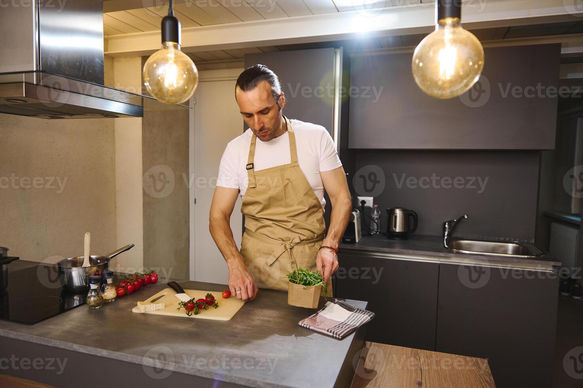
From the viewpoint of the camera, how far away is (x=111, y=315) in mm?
1396

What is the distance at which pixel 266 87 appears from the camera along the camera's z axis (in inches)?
68.2

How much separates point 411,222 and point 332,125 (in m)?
1.12

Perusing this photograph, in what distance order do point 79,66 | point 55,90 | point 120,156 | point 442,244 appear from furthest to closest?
point 120,156, point 442,244, point 79,66, point 55,90

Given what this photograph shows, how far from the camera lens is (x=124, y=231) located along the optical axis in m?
3.50

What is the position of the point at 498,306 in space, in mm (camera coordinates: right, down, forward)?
(1337, 726, 2514)

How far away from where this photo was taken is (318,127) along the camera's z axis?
2.03m

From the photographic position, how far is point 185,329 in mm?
1283

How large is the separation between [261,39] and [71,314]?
7.14ft

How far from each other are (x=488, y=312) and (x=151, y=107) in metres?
2.38

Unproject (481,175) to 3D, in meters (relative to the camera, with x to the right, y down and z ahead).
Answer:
(1.54, -0.15, 3.15)

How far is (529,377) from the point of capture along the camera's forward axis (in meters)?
2.46

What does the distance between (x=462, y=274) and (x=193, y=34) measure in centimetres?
262

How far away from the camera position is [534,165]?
9.91 ft

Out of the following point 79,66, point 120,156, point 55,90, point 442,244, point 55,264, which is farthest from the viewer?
point 120,156

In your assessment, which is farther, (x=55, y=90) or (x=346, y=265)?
(x=346, y=265)

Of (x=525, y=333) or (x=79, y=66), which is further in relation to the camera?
(x=525, y=333)

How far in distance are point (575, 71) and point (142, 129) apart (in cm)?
381

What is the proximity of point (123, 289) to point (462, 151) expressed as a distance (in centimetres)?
272

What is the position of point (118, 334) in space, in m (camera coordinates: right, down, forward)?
(-0.55, 0.45, 1.24)

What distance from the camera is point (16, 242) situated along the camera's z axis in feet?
8.46

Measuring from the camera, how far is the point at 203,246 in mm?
4105
